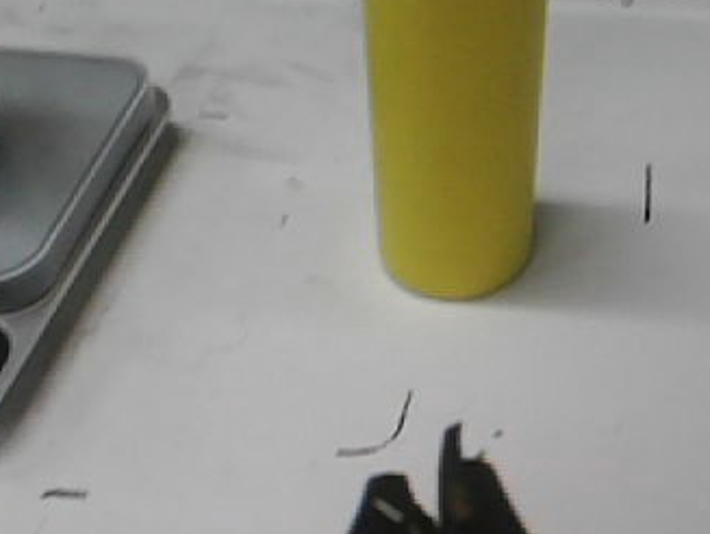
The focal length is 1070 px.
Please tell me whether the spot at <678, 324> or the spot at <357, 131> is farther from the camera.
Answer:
the spot at <357, 131>
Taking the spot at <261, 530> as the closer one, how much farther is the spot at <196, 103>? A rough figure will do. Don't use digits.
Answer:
eighteen centimetres
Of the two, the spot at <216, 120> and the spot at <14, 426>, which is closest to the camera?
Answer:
the spot at <14, 426>
